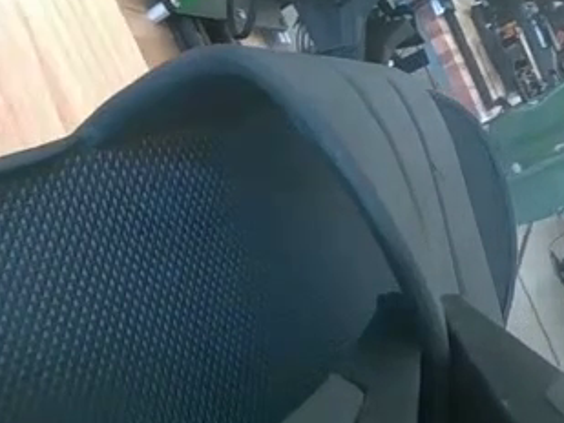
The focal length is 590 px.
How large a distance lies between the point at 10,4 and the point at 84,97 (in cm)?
3.5

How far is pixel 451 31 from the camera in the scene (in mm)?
1685

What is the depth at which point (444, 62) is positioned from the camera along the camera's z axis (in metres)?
1.620

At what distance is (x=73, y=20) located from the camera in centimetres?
21.9

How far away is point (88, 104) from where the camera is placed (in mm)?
209

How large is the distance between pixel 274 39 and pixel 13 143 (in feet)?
1.732

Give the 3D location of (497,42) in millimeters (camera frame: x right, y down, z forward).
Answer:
(782, -614, 2091)

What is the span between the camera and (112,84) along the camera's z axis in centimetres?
22.2

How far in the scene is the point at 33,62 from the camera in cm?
19.7

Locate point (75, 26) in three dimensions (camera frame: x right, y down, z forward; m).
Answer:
(-0.071, -0.064, 0.218)

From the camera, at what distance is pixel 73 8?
0.726 feet

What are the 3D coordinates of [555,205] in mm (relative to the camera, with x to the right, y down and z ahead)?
(159, -4, 328)

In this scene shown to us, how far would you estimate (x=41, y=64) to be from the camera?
0.654ft

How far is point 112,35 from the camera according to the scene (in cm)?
23.3
